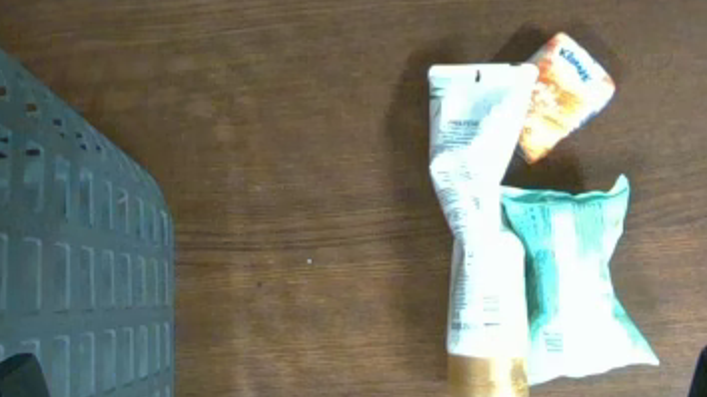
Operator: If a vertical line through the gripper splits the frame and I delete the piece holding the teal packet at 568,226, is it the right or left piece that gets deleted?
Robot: Right
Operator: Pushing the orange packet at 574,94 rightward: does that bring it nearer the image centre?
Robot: No
